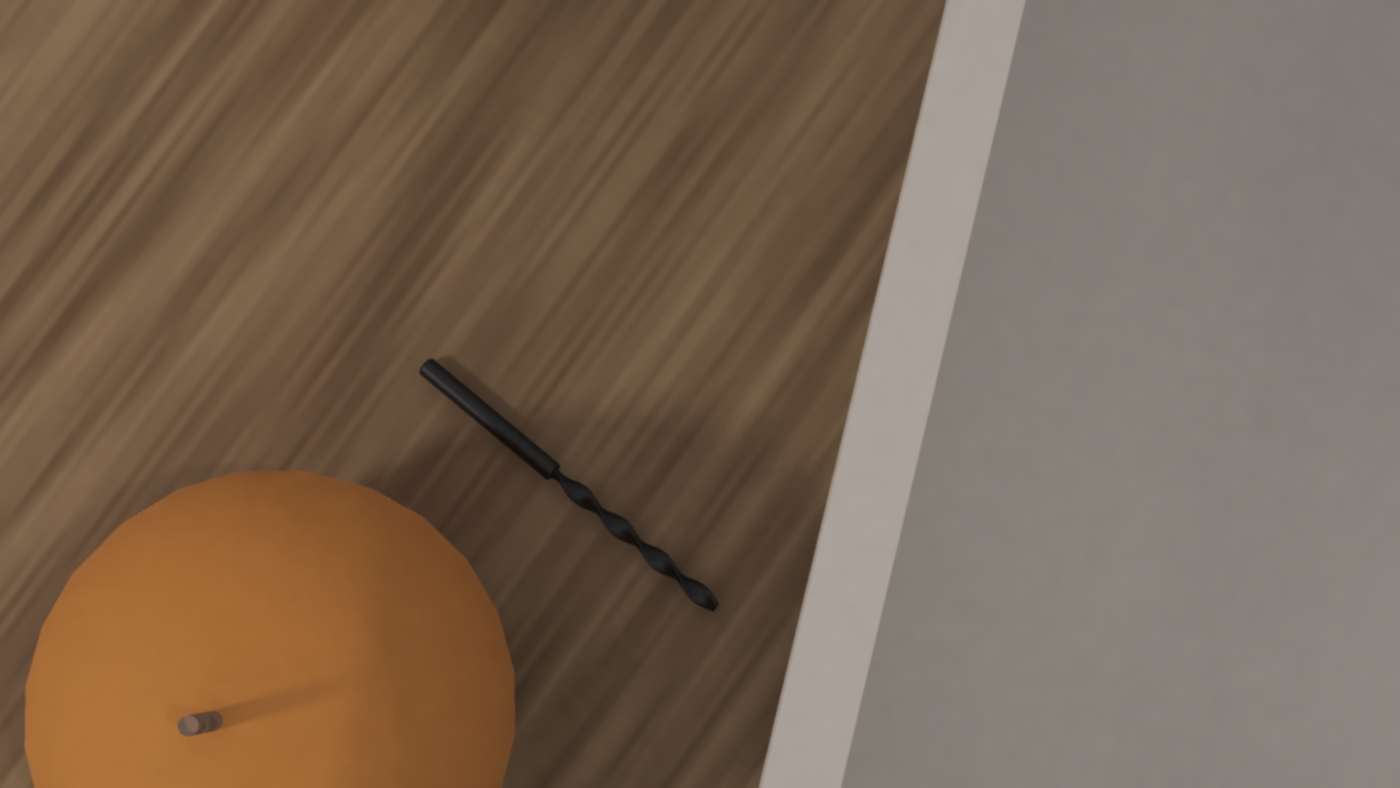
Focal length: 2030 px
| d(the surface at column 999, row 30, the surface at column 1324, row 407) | 17.9cm |
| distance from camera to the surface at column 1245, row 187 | 30.8cm |
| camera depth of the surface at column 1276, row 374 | 30.5cm |
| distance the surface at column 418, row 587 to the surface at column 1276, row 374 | 13.3cm |
